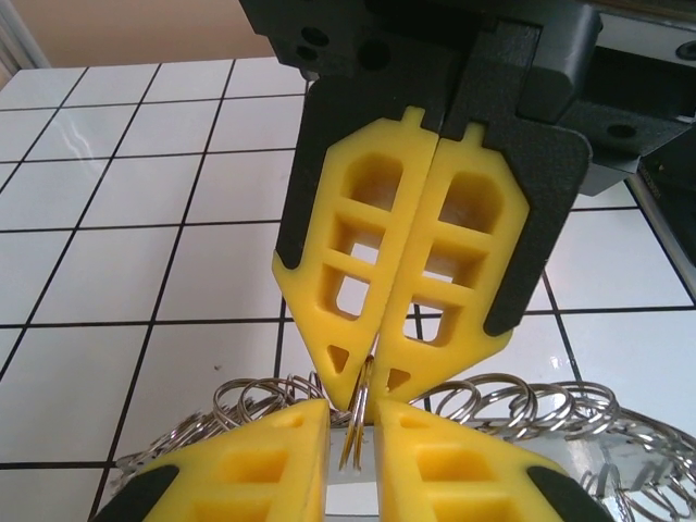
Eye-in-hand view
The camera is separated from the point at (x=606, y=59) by 95 mm.
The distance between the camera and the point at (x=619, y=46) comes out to 88 mm.
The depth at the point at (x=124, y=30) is 590 mm.
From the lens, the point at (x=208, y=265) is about 356 mm away.
